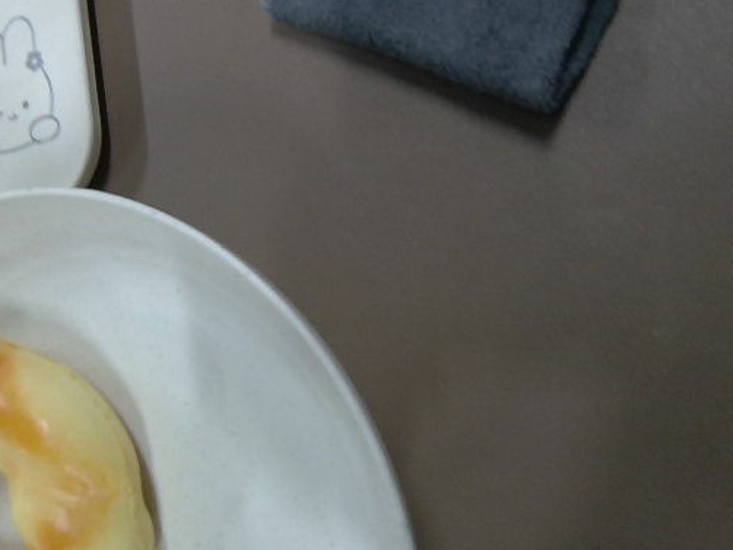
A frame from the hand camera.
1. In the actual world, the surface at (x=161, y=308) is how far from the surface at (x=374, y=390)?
10.3 centimeters.
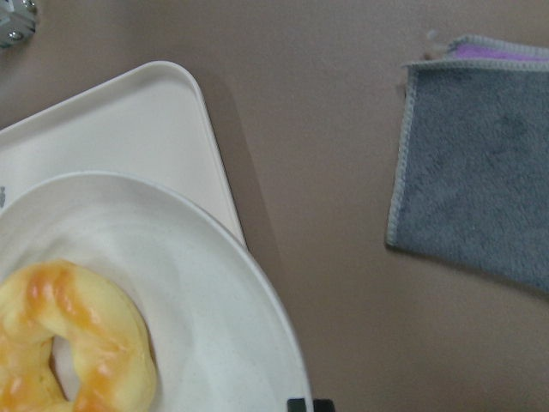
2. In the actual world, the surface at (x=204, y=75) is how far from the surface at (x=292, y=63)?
6.4 centimeters.
